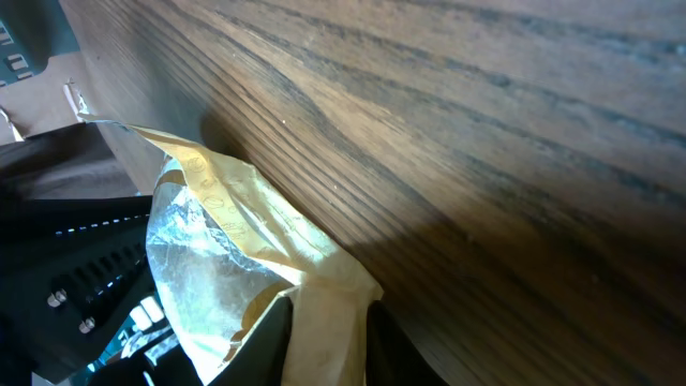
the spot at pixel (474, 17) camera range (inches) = 2
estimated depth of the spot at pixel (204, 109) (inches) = 6
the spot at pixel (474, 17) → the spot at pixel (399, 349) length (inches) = 2
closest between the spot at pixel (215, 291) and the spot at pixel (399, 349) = spot at pixel (399, 349)
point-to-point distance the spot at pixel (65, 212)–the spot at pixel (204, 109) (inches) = 3
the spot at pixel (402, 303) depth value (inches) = 4
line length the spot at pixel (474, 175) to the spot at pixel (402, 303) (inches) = 2
